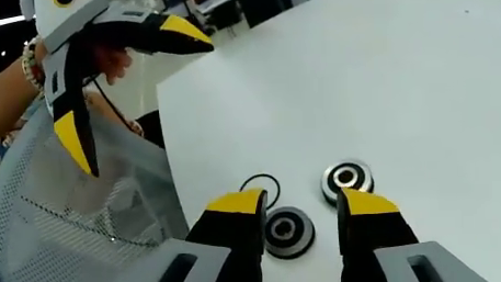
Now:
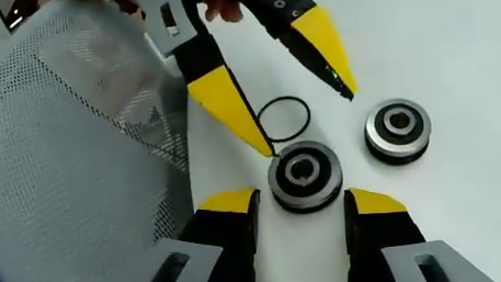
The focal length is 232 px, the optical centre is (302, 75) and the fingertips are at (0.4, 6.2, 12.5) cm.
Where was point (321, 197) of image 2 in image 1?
[301, 244]
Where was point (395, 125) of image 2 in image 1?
[342, 181]
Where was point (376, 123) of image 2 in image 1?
[329, 182]
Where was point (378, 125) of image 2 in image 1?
[330, 184]
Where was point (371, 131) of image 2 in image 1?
[326, 189]
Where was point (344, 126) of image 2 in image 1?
[306, 190]
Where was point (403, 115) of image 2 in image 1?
[348, 172]
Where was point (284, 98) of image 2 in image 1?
[256, 176]
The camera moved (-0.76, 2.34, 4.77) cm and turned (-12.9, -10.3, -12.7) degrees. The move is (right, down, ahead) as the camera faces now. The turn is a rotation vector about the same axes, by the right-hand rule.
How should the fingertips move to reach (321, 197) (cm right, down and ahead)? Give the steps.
In image 1: (301, 244)
Lens distortion: too large to triangulate
Depth ≈ 10.8 cm
Right of the camera ≈ 1.0 cm
Down from the camera ≈ 6.3 cm
From the fingertips = (right, down, depth) - fingertips = (1.0, 6.3, 10.8) - (0.4, 6.2, 12.5) = (0.6, 0.1, -1.7) cm
Is that point where the fingertips would close? yes
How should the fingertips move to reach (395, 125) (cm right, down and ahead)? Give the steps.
In image 1: (342, 181)
Lens distortion: too large to triangulate
Depth ≈ 13.1 cm
Right of the camera ≈ 5.7 cm
Down from the camera ≈ 3.1 cm
From the fingertips = (right, down, depth) - fingertips = (5.7, 3.1, 13.1) - (0.4, 6.2, 12.5) = (5.3, -3.1, 0.6) cm
Is that point where the fingertips would close? no
